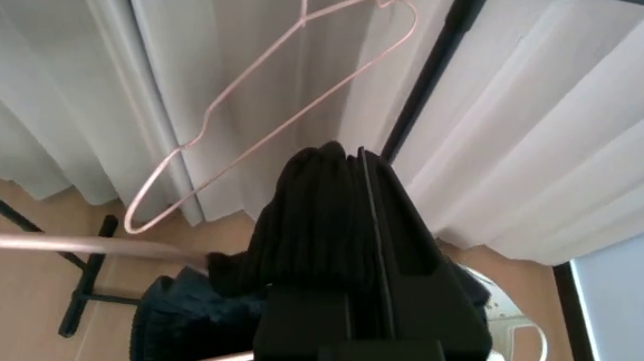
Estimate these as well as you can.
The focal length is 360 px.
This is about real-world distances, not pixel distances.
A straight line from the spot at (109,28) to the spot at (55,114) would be 34.9 cm long.
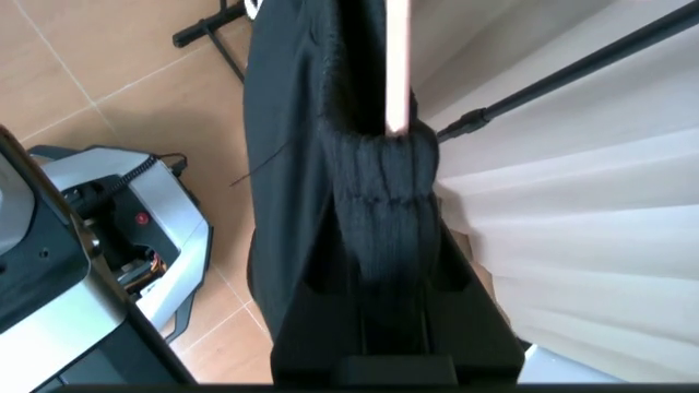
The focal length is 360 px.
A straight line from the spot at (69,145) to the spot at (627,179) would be 145.9 cm long.
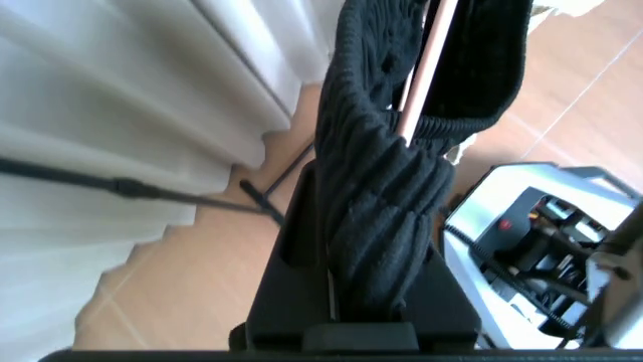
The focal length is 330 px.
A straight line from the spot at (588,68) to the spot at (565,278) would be 78.9 cm long.
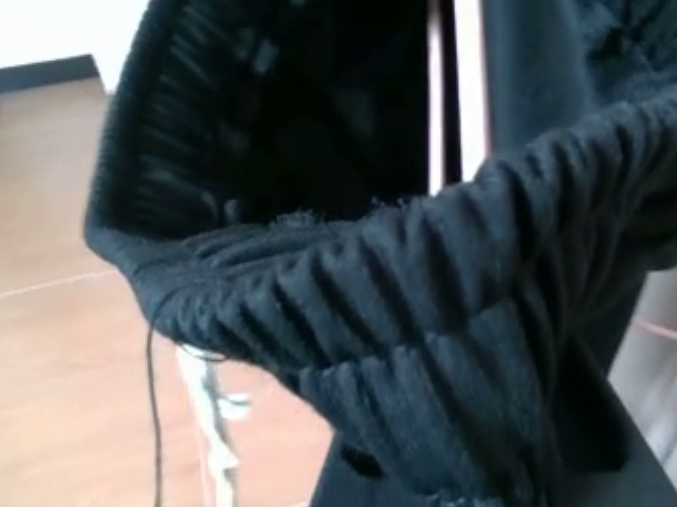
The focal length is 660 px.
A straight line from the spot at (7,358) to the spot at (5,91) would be 147.8 cm long.
